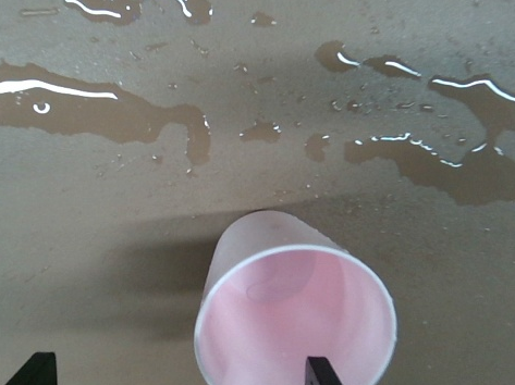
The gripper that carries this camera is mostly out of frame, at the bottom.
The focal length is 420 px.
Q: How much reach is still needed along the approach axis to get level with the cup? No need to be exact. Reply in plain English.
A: Close to 8 centimetres.
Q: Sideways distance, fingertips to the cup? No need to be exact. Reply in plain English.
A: Looks like 6 centimetres right.
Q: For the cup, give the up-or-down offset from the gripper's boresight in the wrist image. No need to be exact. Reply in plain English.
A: Offset is 1 centimetre up.
